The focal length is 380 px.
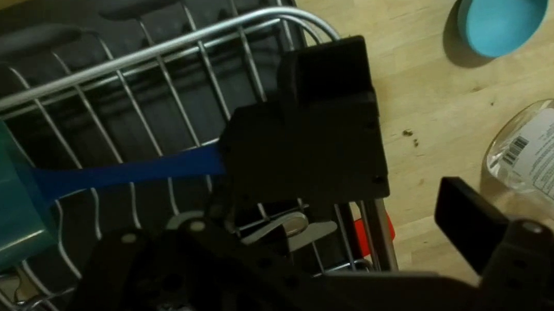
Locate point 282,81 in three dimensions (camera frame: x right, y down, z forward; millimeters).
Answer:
(3, -37, 191)

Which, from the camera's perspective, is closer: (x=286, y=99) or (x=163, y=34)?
(x=286, y=99)

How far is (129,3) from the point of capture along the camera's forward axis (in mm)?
280

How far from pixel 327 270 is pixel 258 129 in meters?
0.239

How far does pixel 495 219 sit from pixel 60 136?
0.937ft

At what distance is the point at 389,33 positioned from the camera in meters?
0.343

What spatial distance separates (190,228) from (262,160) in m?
0.098

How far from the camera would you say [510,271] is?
0.091 meters

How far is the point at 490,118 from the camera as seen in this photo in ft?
1.348

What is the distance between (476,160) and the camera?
1.428 ft

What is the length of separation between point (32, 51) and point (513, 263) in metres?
0.324

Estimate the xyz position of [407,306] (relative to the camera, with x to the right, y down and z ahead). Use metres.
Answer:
(0.029, 0.034, 0.087)

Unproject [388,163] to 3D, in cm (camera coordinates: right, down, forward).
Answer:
(12.0, 0.9, 41.3)

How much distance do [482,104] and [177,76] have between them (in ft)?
1.017

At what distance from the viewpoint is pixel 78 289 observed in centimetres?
8.6

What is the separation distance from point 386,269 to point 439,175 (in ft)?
0.586

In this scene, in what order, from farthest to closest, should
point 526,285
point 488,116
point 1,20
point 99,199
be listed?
point 488,116 > point 99,199 > point 1,20 > point 526,285

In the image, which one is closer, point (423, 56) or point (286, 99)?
point (286, 99)

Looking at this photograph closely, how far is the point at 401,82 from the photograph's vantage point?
14.56 inches

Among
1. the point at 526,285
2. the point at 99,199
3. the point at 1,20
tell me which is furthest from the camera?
the point at 99,199

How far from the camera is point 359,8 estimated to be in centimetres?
32.8

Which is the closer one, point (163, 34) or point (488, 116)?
point (163, 34)

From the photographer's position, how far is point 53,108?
0.279 meters
